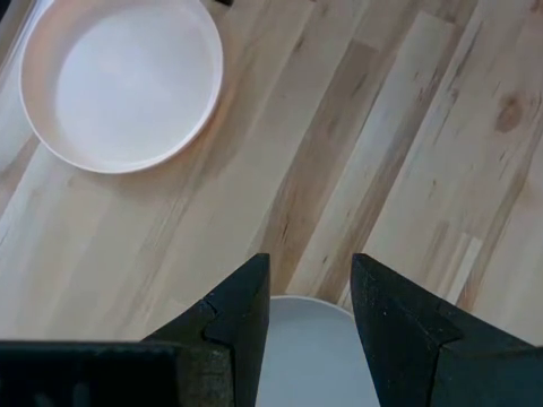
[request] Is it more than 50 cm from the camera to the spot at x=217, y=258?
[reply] No.
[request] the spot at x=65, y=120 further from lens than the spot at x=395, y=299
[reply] Yes.
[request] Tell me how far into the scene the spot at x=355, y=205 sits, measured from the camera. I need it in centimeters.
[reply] 31.6
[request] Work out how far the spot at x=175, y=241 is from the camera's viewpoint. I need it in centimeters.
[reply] 32.8
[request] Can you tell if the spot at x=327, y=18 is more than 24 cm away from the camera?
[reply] Yes.
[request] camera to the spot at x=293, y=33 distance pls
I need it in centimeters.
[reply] 33.6
